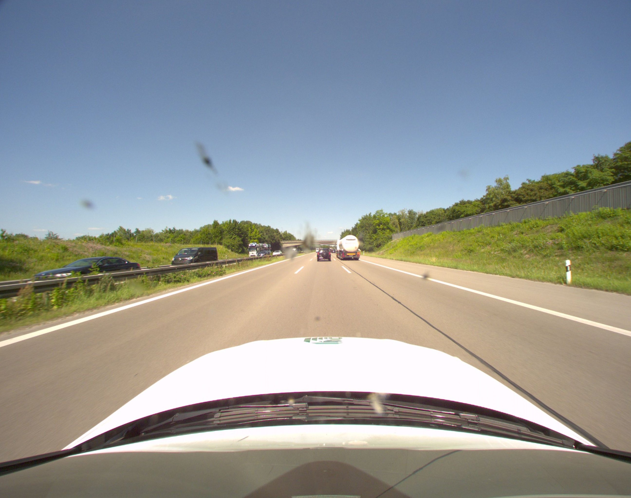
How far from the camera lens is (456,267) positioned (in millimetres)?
18018

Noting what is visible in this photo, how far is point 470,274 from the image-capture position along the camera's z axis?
13583 millimetres

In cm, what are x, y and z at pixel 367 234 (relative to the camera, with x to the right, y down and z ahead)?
(1505, -402, 7388)

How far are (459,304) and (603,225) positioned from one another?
14.8 metres

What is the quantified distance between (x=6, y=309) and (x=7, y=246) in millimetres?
31274

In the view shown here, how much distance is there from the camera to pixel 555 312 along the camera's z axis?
5516 mm

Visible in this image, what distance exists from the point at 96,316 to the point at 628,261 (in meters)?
20.3

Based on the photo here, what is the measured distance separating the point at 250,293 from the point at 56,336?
454cm

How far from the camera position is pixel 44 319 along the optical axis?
5325 mm

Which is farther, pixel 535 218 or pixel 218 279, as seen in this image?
pixel 535 218

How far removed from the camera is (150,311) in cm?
594

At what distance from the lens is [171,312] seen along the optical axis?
5.88m

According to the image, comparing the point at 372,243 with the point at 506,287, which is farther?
the point at 372,243

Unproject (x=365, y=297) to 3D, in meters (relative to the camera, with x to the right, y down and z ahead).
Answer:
(1.41, 1.55, 7.40)

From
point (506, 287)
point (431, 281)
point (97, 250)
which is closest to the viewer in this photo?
point (506, 287)

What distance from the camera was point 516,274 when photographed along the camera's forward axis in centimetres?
1248

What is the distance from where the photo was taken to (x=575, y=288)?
8.77m

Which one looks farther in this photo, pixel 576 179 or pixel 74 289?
pixel 576 179

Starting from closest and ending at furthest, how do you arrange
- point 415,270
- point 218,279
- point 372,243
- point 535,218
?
1. point 218,279
2. point 415,270
3. point 535,218
4. point 372,243

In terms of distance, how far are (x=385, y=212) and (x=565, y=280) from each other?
194 feet

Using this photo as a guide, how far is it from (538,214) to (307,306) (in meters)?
24.8

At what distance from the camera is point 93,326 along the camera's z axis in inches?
192

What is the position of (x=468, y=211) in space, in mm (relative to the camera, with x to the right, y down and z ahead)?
(39435, -9373, 62680)
